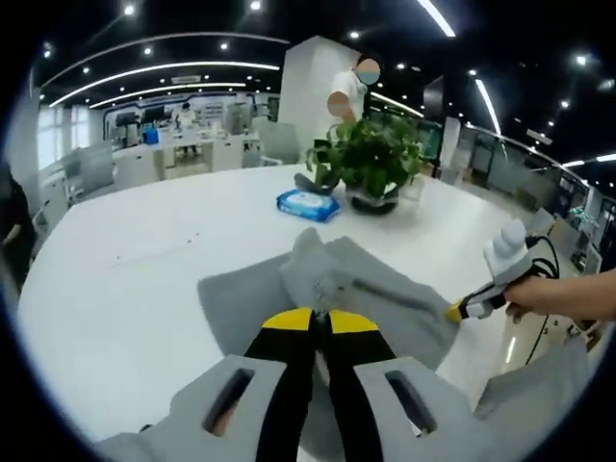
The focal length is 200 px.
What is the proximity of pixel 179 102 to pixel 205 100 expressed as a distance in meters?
0.79

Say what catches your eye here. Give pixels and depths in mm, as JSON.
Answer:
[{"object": "potted plant", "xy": [371, 159], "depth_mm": 547}, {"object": "grey towel", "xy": [385, 298], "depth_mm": 327}, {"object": "blue wipes pack", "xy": [308, 203], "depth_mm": 583}, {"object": "white round table", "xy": [145, 279], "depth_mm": 274}]

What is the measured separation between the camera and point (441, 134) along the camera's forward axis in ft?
5.00

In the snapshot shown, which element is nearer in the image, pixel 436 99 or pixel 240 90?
pixel 436 99

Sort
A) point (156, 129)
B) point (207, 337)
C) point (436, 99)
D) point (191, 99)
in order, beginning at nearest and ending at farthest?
1. point (207, 337)
2. point (436, 99)
3. point (156, 129)
4. point (191, 99)

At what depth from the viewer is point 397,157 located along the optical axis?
20.66 inches

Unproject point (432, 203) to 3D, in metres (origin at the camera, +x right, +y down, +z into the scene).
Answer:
(0.547, -0.087, 0.853)

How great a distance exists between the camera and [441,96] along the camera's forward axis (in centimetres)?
123.0

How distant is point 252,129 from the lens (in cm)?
297.6

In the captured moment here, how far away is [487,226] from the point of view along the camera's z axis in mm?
707

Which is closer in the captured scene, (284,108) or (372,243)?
(372,243)

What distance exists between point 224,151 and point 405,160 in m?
2.40

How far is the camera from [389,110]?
198.44 inches

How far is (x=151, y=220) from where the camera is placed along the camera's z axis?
0.45 m

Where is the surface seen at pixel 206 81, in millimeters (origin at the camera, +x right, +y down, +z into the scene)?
(-3132, -3992, 4136)

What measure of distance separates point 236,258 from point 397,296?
318 millimetres

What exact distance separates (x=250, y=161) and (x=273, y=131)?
2.500 ft

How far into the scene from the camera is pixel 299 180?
0.68 metres
